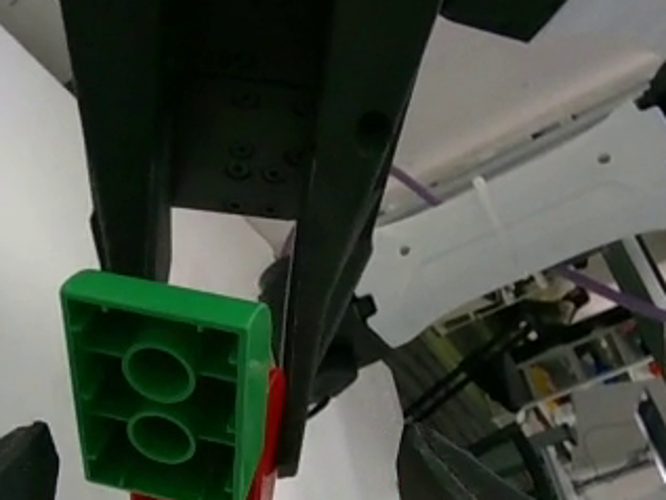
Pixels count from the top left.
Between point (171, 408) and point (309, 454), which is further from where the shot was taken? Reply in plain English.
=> Point (309, 454) lies farther out.
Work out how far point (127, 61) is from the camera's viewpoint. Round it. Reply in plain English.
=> 18 centimetres.
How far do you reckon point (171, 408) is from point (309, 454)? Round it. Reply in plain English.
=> It's about 65 centimetres.
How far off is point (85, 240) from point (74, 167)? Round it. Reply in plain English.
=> It's about 7 centimetres.
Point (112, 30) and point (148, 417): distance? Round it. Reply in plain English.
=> I get 8 centimetres.
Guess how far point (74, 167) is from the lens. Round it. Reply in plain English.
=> Point (74, 167) sits about 61 centimetres away.
